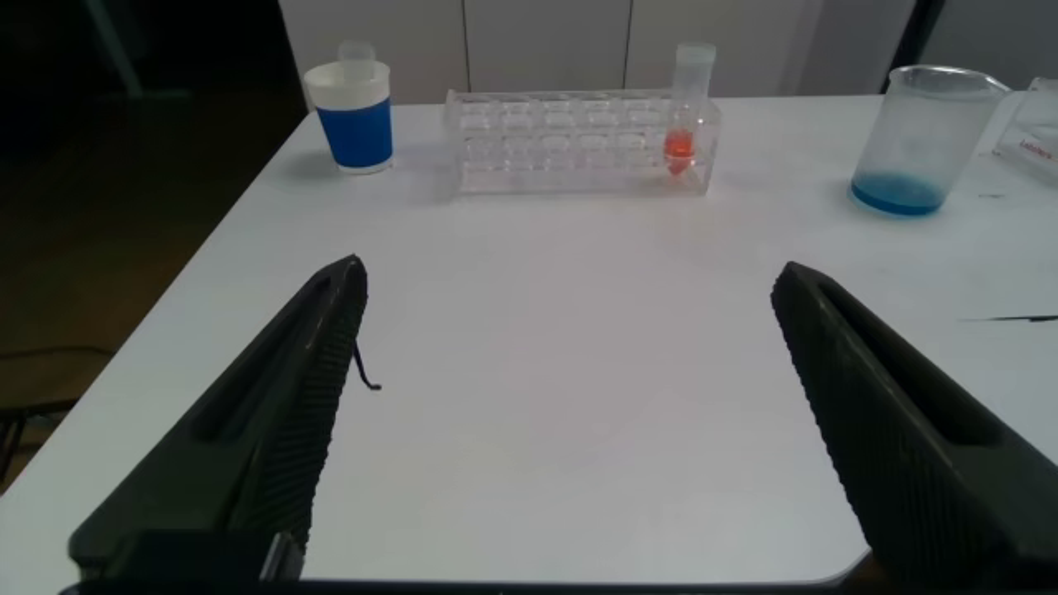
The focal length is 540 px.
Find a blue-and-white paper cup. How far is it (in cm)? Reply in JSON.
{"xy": [351, 101], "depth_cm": 47.8}
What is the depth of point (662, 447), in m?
0.285
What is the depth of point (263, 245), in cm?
43.5
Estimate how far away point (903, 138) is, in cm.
42.1
